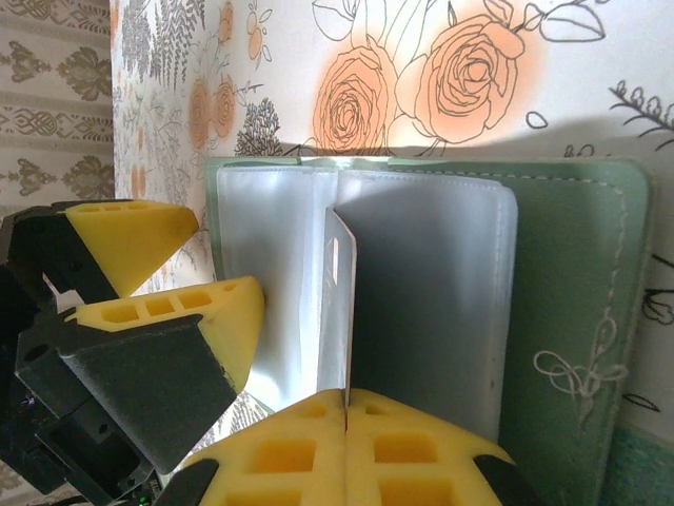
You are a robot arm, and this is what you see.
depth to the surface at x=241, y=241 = 6.9 inches
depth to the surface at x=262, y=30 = 6.5 inches
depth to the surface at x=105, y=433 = 5.1 inches
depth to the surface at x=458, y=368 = 3.4 inches
